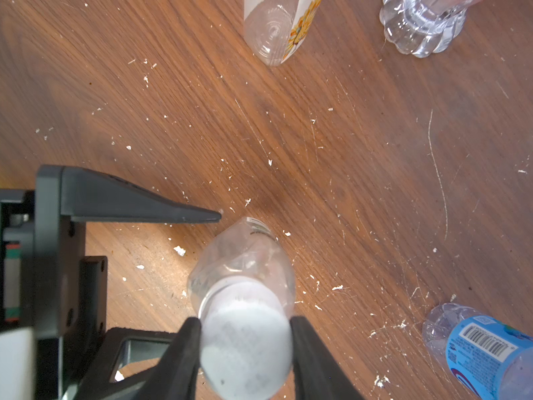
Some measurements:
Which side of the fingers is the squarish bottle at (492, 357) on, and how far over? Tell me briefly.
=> Should be 22.4 cm right.
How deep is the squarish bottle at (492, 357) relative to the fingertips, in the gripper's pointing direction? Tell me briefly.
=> Approx. 5.7 cm.
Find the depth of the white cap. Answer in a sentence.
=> The white cap sits about 8.5 cm away.
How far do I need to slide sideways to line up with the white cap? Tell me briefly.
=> Best guess: 0.3 cm right.
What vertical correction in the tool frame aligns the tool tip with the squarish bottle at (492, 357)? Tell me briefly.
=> Just 11.4 cm down.
